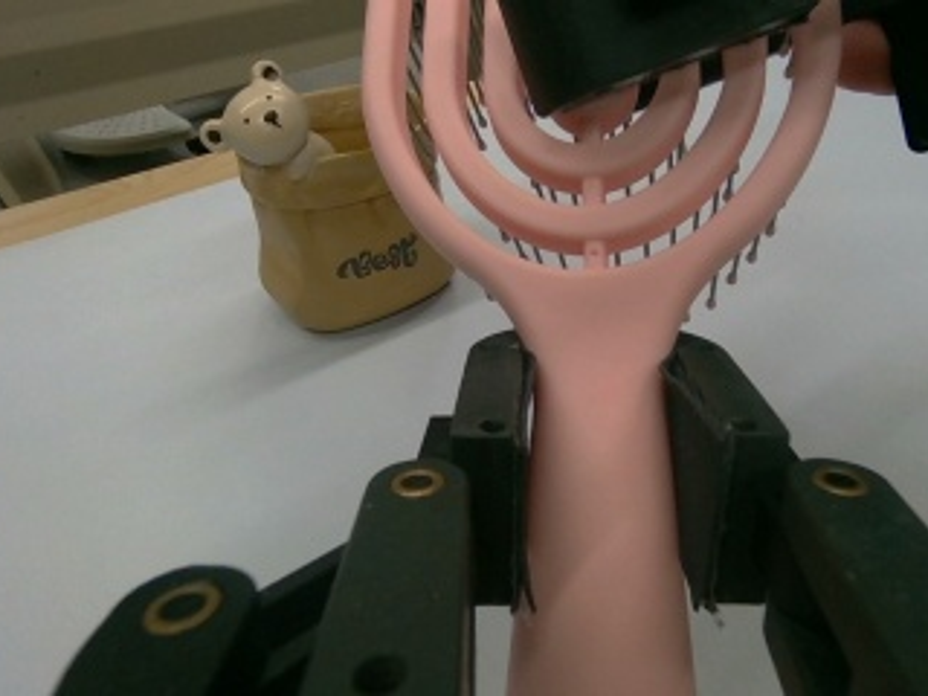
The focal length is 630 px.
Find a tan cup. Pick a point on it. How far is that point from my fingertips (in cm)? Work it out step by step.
Where the fingertips would meet: at (582, 390), depth: about 11.4 cm
Tan cup: at (334, 218), depth: about 23.3 cm
Ahead = object depth - fingertip depth = 23.3 - 11.4 = 11.9 cm
Right of the fingertips: about -8.1 cm
Down from the fingertips: about -5.5 cm
Distance = sqrt(ahead^2 + right^2 + down^2) = sqrt(11.9^2 + (-8.1)^2 + (-5.5)^2) = 15.4 cm
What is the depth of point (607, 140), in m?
0.086
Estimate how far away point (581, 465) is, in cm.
7.9
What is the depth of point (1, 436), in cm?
23.6
